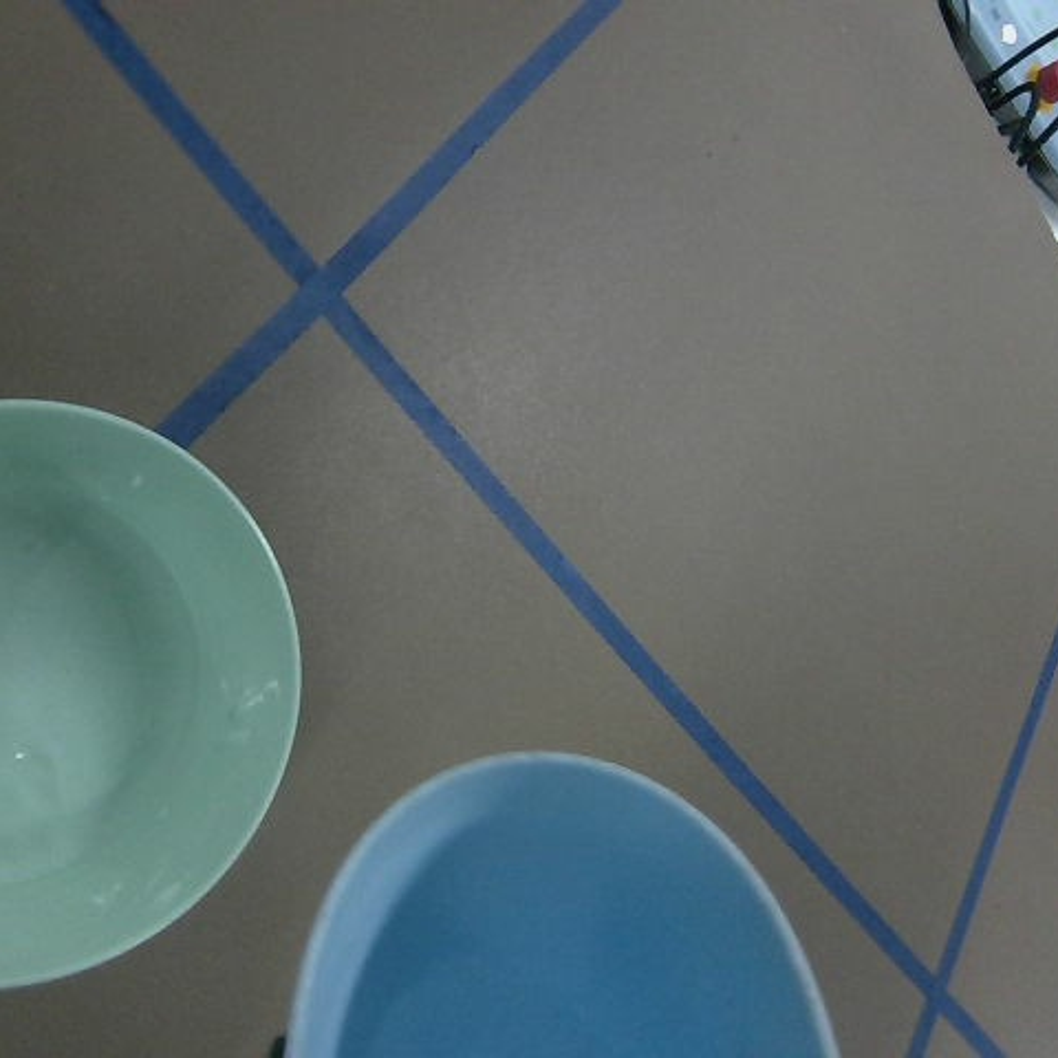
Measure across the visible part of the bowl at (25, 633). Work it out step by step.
Physical span: about 11.9 cm
Edges: (24, 402), (24, 981)
Span in pixels = 981 - 402 = 579 px
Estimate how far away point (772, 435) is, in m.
0.421
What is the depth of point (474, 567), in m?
0.332
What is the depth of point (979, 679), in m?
0.485
